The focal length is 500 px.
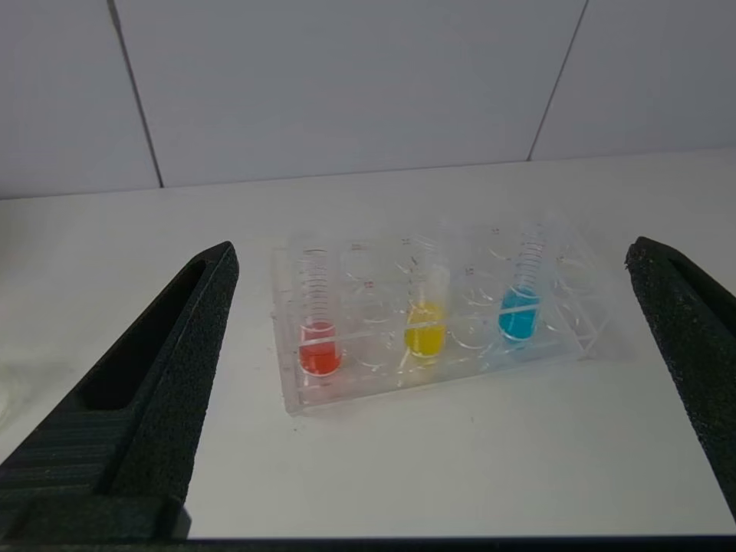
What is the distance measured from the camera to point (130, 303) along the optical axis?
42.2cm

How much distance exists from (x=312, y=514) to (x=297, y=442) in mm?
50

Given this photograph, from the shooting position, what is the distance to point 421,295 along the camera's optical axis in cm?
43.2

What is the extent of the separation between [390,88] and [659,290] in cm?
40.8

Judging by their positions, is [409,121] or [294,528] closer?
[294,528]

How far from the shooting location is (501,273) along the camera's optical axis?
469 millimetres

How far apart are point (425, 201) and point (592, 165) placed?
0.800 feet

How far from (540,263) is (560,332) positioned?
0.082m

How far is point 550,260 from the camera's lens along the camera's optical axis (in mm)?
486

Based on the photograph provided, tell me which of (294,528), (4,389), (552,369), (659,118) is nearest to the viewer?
(294,528)

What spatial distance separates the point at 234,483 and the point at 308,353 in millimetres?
96

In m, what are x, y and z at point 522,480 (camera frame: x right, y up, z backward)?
(0.108, -0.143, -0.340)

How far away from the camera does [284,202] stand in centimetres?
50.0

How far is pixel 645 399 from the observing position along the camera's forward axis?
1.282 feet

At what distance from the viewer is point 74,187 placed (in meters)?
0.475

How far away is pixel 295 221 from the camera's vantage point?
48.6 centimetres

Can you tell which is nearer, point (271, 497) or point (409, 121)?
point (271, 497)

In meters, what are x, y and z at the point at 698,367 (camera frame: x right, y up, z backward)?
(0.061, -0.017, -0.087)

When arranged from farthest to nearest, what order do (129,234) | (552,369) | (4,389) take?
(129,234), (552,369), (4,389)

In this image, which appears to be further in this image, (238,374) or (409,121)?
(409,121)

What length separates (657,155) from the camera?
2.075 feet

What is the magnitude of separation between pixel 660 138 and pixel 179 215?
22.68 inches

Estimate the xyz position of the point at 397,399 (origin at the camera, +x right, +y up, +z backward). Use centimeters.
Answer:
(2.3, -9.3, -37.6)
